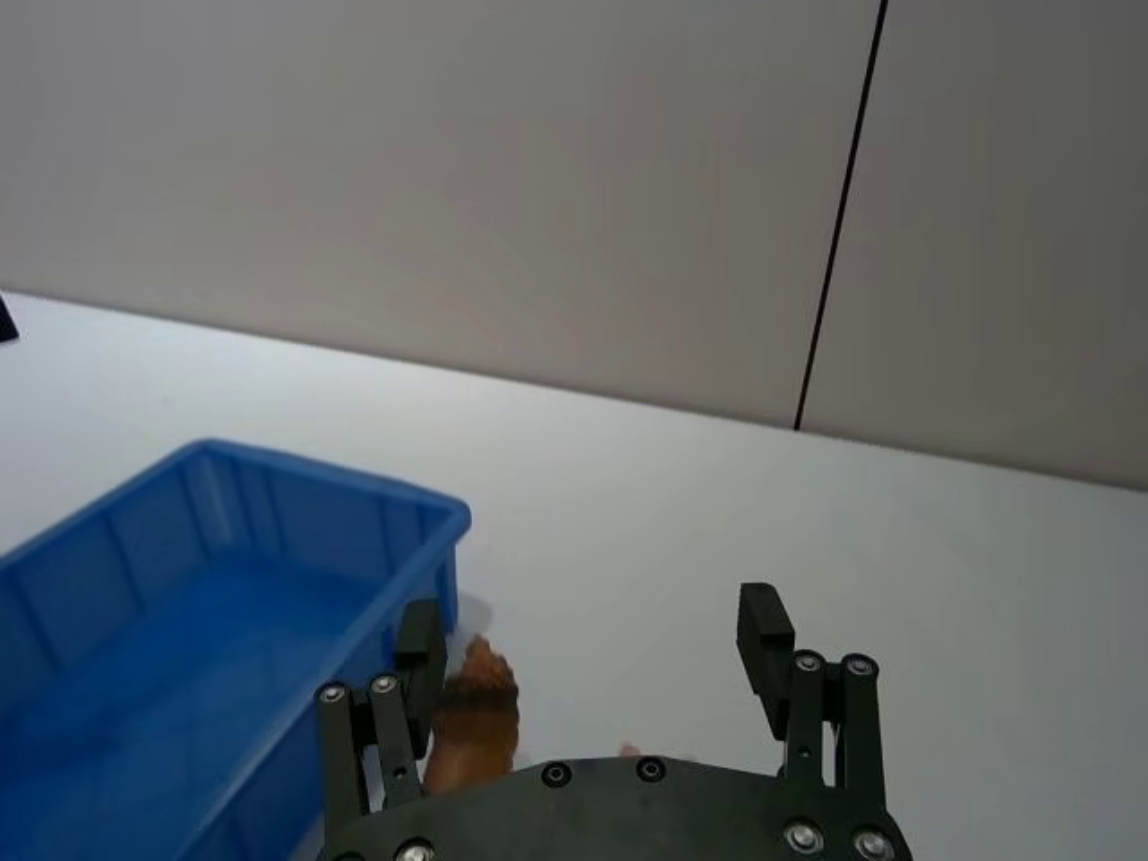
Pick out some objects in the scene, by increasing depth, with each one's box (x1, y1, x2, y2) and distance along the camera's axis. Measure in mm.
1. brown food piece: [423, 637, 518, 795]; 260 mm
2. blue plastic bin: [0, 441, 470, 861]; 359 mm

